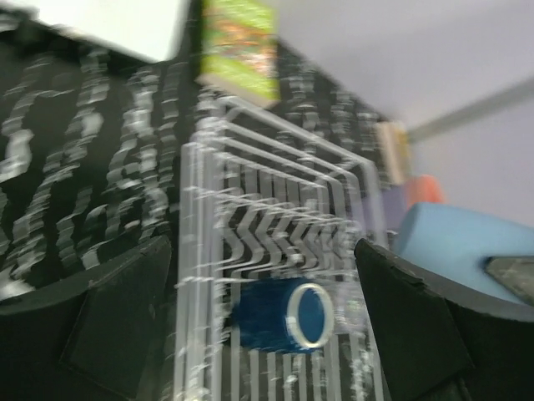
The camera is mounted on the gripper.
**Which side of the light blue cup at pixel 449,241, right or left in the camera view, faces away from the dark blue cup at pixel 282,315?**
Right

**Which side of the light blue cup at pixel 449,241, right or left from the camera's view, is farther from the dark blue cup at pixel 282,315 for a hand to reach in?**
Right

